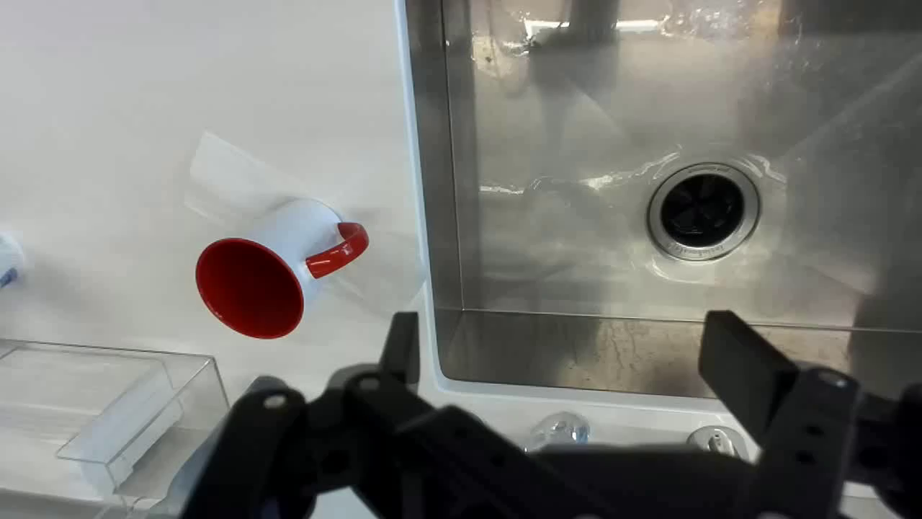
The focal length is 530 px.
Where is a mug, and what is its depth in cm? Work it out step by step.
Position in the image: (263, 269)
Opposite edges: (221, 320), (324, 205)
Apparent size = sqrt((324 - 221)**2 + (320 - 205)**2) = 154 px
Actual size ~ 12.9 cm
Distance = focal length * actual size / apparent size = 530 * 12.9 / 154 = 44.4 cm
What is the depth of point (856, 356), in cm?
61.1
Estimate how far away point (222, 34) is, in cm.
42.7
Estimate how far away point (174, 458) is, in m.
0.587
